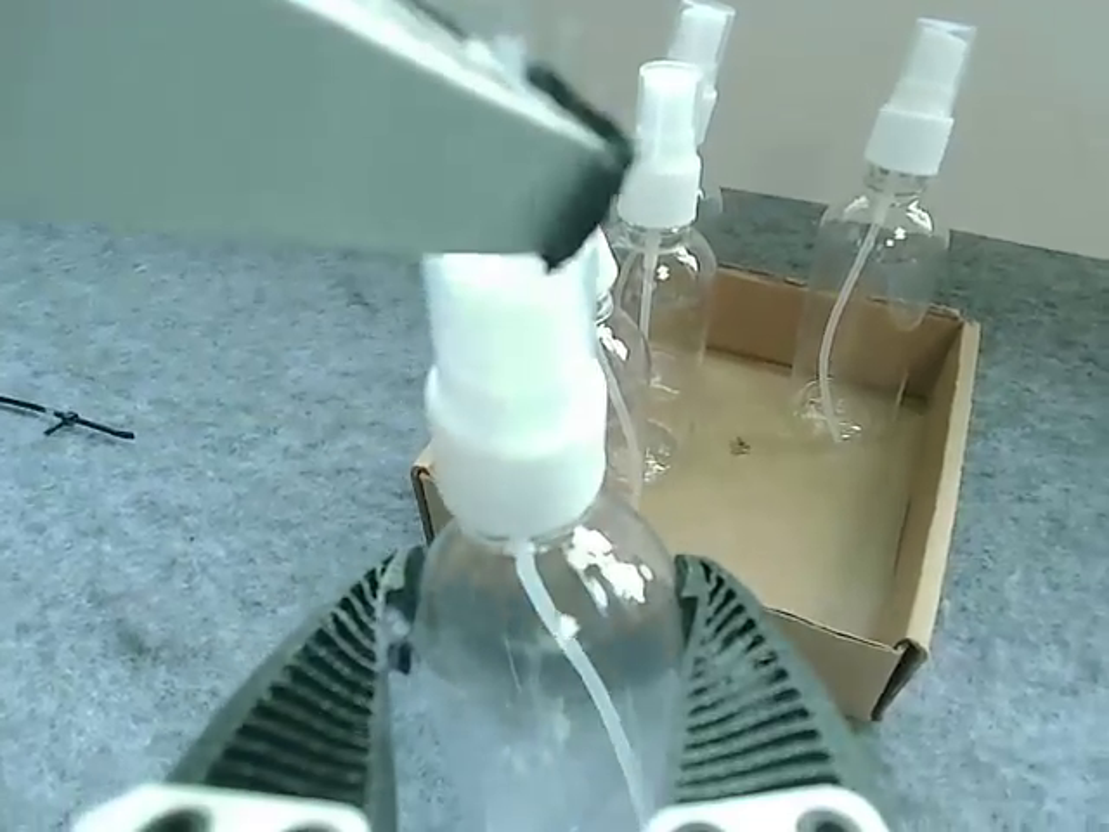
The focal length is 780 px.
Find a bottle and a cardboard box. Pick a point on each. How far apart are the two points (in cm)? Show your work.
Bottle: pixel (879, 252), depth ≈ 25.6 cm
Cardboard box: pixel (837, 536), depth ≈ 26.8 cm
Gap in the image plane ≈ 9.5 cm
Depth gap = 26.8 - 25.6 = 1.2 cm
Distance = √(gap in the image plane² + depth gap²) = √(9.5² + 1.2²) = 9.6 cm
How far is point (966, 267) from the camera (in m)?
0.396
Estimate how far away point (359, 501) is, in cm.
28.7
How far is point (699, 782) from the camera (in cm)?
8.2
